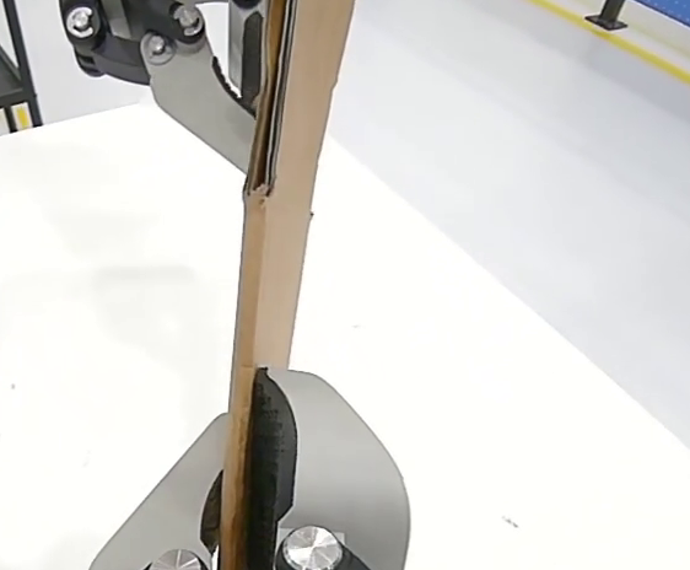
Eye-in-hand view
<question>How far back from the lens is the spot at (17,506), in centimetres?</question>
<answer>Approximately 30.4 centimetres.</answer>
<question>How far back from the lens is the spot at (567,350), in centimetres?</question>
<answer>Approximately 46.2 centimetres.</answer>
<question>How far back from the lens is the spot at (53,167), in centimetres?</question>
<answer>Approximately 53.6 centimetres.</answer>
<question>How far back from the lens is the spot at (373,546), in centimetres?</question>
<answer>Approximately 9.0 centimetres.</answer>
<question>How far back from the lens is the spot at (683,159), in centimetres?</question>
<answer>Approximately 211.4 centimetres.</answer>
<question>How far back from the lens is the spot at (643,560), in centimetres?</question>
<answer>Approximately 34.5 centimetres.</answer>
